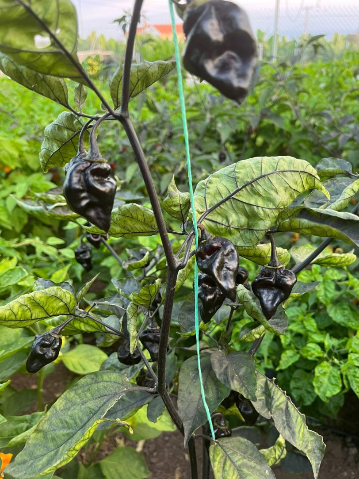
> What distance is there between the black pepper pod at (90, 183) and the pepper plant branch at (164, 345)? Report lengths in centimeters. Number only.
17.7
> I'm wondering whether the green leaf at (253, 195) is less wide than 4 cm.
no
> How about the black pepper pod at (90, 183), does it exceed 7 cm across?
no
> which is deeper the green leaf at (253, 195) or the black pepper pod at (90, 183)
green leaf
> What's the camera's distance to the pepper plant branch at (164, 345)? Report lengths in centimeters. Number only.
51.4
